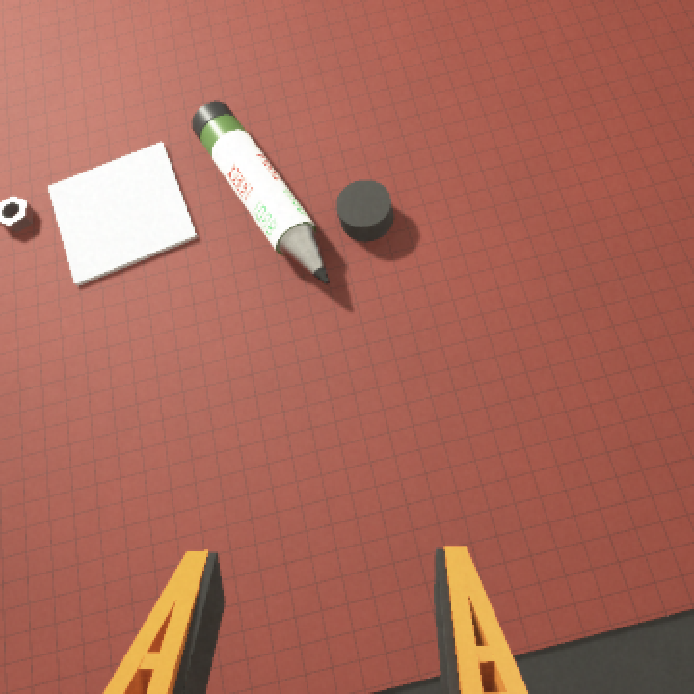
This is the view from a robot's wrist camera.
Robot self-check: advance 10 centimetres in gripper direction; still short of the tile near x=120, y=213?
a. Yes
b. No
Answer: a
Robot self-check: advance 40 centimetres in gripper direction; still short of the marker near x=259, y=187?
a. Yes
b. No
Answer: b
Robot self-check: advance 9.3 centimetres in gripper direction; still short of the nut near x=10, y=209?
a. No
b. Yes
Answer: b
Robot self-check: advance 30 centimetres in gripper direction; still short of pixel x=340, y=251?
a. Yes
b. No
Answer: b
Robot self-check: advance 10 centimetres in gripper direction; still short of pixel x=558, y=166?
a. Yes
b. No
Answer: a
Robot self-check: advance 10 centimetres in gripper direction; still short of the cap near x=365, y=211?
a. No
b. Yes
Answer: b
